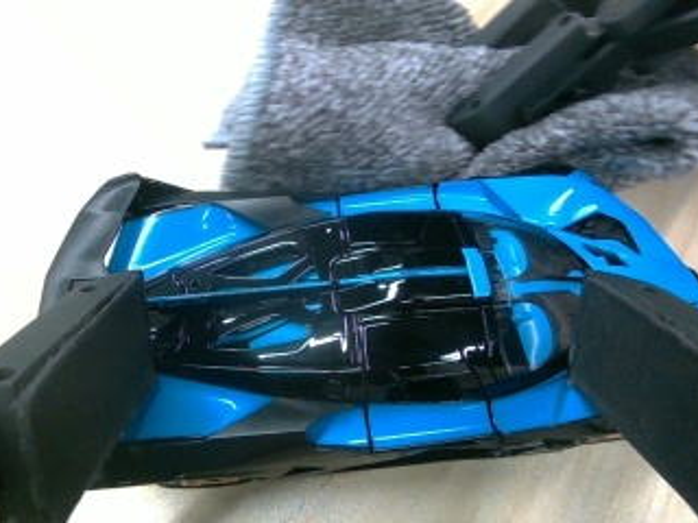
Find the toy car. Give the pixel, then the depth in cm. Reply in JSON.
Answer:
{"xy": [365, 317], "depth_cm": 9.4}

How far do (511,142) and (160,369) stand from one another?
0.330 ft

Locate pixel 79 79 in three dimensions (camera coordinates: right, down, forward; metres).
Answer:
(-0.102, -0.069, 0.171)

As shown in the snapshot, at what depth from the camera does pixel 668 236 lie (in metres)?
0.149

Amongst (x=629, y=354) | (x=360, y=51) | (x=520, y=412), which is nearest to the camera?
(x=629, y=354)

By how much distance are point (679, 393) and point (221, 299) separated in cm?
7.8

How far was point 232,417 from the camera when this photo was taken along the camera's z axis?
3.47 inches

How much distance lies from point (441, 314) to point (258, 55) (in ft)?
0.249

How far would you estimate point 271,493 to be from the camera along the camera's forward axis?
0.106 metres

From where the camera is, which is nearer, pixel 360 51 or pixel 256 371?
pixel 256 371

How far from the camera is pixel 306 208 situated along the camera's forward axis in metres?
0.112

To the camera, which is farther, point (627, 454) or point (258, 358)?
point (627, 454)

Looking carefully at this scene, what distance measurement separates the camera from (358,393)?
0.301 ft

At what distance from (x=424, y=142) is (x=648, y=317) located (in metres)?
0.068

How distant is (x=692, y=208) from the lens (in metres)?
0.155

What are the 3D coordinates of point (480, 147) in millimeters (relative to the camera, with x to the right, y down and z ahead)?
(35, -31, 130)

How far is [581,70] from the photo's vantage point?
11.7 cm

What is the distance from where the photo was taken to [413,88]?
12.1 centimetres
